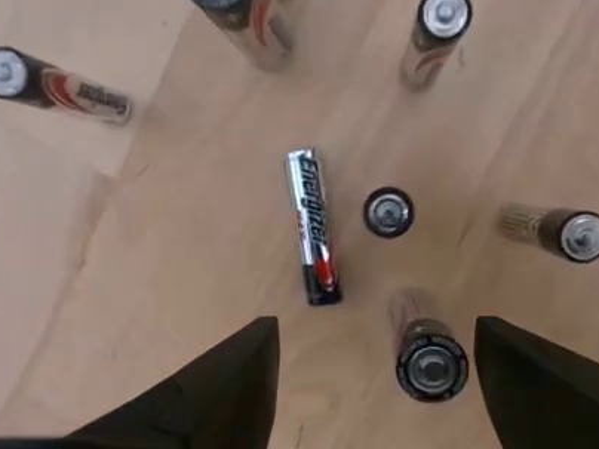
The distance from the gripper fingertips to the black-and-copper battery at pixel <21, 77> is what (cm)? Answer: It's 9.3cm.
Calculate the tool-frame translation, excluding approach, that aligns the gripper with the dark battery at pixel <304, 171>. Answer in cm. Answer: Move the gripper 2.0cm to the left and 3.4cm up.
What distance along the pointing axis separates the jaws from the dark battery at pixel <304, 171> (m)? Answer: Approximately 0.029m.
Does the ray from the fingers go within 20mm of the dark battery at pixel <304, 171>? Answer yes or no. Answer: No.
